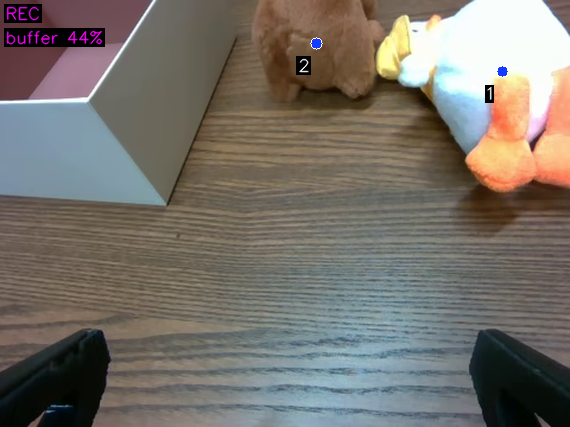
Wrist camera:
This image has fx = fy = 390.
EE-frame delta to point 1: Right 10.6 cm; up 5.6 cm; forward 12.7 cm.
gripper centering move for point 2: Right 1.9 cm; up 6.7 cm.
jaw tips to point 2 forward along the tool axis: 19.6 cm.
